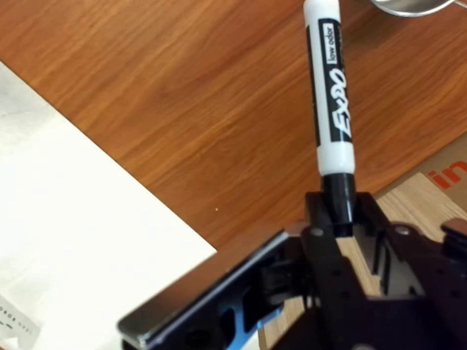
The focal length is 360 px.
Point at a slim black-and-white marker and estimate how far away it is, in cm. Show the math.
Position in the image: (332, 114)
Endpoints: (314, 113), (348, 109)
Span in the image = sqrt((348 - 314)^2 + (113 - 109)^2) = 34 px
True span: about 1.5 cm
Depth = focal length * true span / span in the image = 360 * 1.5 / 34 = 15.9 cm
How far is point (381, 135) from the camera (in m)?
0.335
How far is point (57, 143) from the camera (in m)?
0.885
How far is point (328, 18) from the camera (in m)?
0.156
